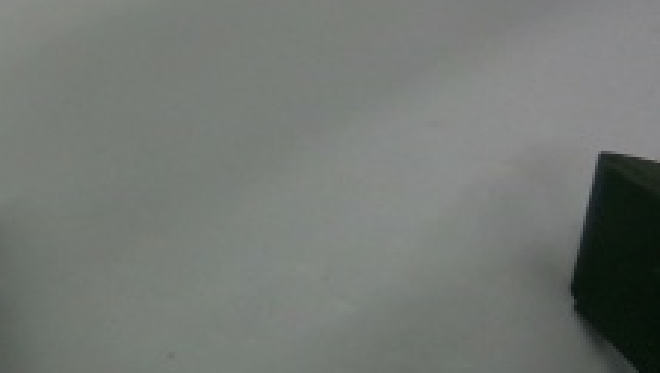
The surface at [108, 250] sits 9.5 centimetres from the camera.
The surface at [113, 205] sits 9.8 centimetres from the camera.
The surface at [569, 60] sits 12.5 centimetres from the camera.
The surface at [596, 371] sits 10.2 centimetres from the camera.
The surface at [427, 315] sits 10.1 centimetres from the camera.
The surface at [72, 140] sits 10.1 centimetres from the camera.
